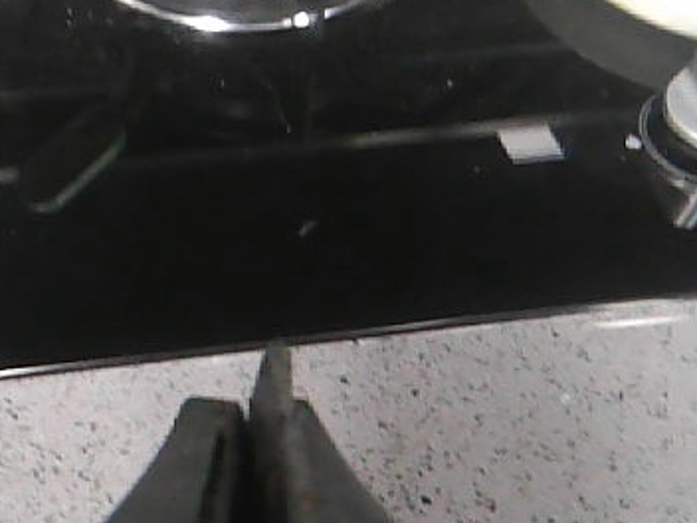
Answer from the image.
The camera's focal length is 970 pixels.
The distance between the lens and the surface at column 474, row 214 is 378 millimetres.
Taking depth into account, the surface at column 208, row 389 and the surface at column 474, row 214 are 123 millimetres apart.
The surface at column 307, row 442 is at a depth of 105 millimetres.
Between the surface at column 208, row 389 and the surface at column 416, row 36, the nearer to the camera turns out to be the surface at column 208, row 389.
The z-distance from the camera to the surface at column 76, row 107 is 387 millimetres.
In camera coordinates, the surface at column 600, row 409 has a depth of 341 millimetres.
